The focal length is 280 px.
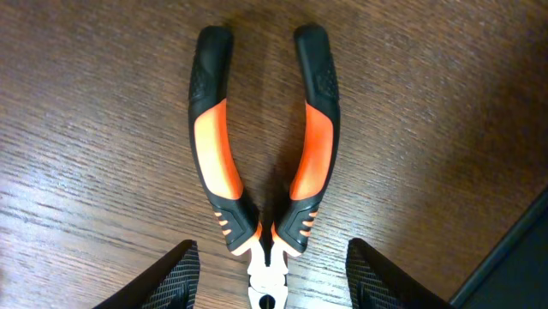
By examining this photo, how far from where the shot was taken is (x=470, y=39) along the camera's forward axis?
0.340ft

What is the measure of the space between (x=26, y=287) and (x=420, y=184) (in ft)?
0.67

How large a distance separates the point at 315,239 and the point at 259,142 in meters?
0.06

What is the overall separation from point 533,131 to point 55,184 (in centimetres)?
20.9

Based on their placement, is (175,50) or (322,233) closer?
(175,50)

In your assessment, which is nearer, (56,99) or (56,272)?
(56,99)

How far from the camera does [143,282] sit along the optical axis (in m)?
0.06

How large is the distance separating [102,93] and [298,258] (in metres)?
0.11

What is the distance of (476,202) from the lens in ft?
0.42

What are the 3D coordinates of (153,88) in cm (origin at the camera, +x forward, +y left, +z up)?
(11.0, 4.8, 2.6)

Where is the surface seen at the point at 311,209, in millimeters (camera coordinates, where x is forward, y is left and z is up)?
(108, -14, -21)

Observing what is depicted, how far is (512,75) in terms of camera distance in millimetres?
108

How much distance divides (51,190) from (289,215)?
0.11 metres

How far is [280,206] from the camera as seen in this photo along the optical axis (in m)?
0.13

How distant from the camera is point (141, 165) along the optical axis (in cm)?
12.1

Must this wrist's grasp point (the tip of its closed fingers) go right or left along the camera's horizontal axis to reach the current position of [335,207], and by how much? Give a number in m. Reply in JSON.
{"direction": "right", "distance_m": 0.029}

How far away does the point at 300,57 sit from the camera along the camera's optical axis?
0.315 ft

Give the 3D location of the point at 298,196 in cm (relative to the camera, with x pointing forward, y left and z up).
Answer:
(10.7, -0.9, -1.6)

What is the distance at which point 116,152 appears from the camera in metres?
0.12

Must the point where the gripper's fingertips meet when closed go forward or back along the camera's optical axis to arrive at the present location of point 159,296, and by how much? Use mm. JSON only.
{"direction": "back", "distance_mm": 31}

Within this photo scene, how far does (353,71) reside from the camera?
108 millimetres

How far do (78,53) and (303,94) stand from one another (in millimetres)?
88

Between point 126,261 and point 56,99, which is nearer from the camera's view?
point 56,99

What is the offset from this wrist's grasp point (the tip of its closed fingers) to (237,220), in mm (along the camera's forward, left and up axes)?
(14, 14, 8)

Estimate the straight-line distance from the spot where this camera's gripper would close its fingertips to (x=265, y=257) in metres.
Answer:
0.04
